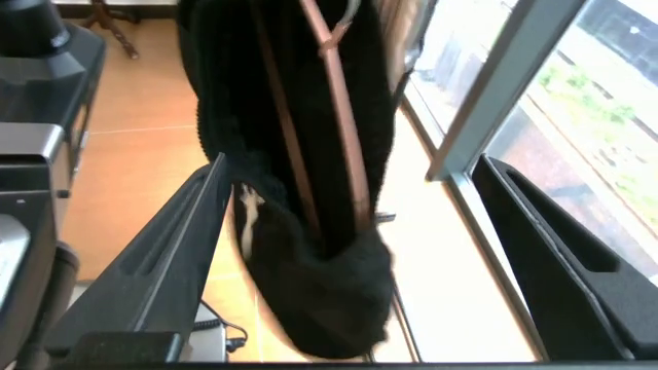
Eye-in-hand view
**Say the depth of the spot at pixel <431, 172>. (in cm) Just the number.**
163

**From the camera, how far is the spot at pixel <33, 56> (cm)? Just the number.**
43

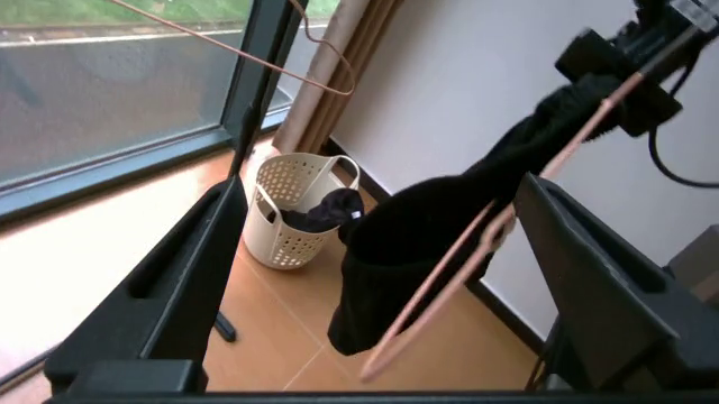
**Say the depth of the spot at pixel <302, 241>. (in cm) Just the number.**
128

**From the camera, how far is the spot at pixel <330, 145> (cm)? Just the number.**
195

